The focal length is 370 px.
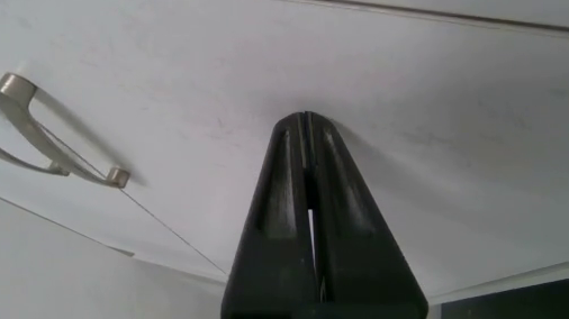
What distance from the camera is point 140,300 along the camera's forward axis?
0.822m

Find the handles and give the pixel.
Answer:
(41, 140)

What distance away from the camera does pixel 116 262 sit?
843 mm

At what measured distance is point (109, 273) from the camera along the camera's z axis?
0.825 meters

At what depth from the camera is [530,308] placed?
502 mm

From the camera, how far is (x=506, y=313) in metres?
0.565

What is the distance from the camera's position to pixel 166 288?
0.847m
